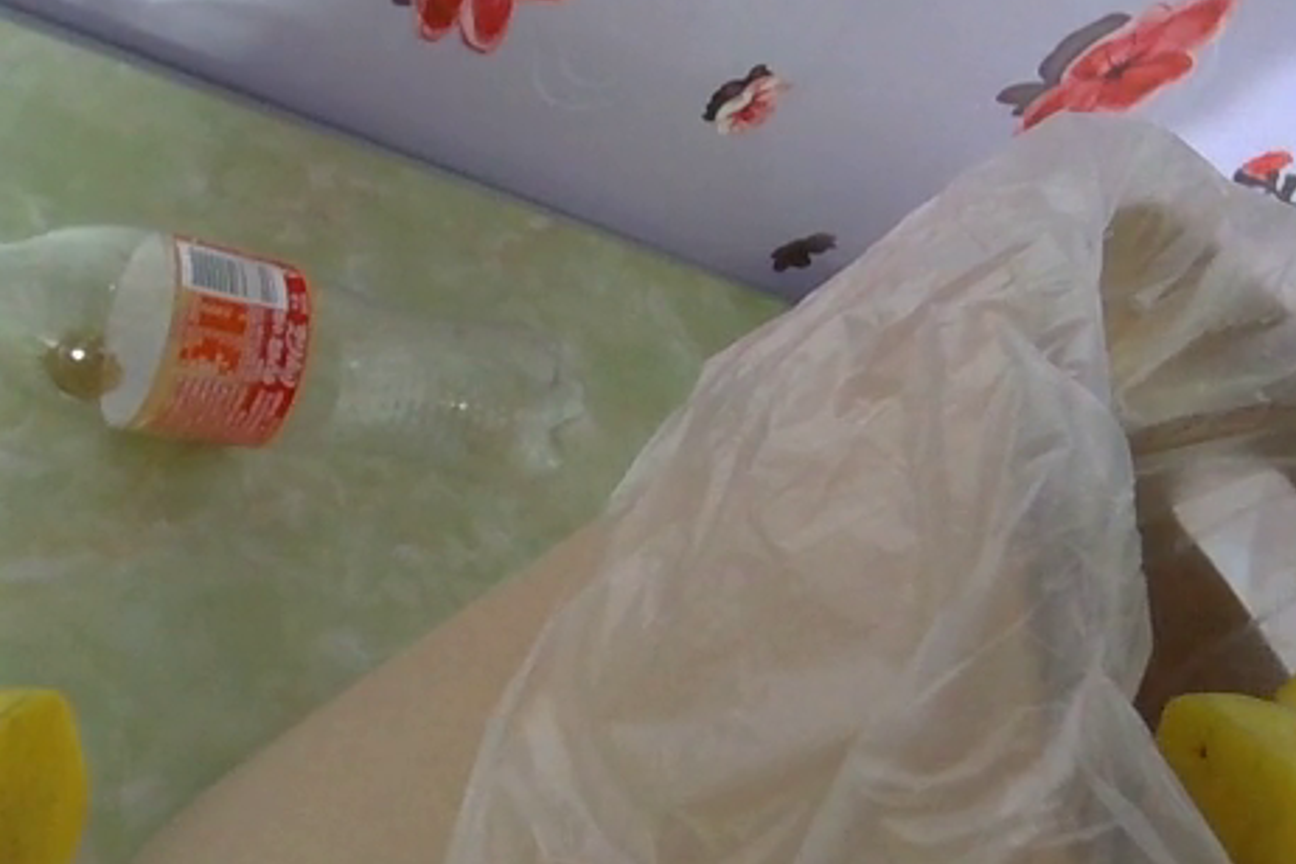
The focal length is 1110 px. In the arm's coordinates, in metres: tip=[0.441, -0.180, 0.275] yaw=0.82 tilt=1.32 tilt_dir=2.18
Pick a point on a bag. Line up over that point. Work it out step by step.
Bag: pixel (938, 590)
Spot straight below the gripper: below the picture
Gap right in the picture ≈ 0.011 m
Gap up in the picture ≈ 0.002 m
Picture right, in the arm's axes = (cos(yaw), sin(yaw)) = (cos(0.82), sin(0.82)) = (0.682, 0.731)
Picture up, in the arm's axes = (-sin(yaw), cos(yaw)) = (-0.731, 0.682)
Move = gap right * picture right + gap up * picture up = 0.011 * (0.682, 0.731) + 0.002 * (-0.731, 0.682) = (0.006, 0.009) m
Target = tip + move = (0.441, -0.180) + (0.006, 0.009) = (0.447, -0.171) m
Length of the move = sqrt(0.006^2 + 0.009^2) = 0.011 m
Lined up to begin with (within 0.02 m)? 0.011 < 0.02, so yes
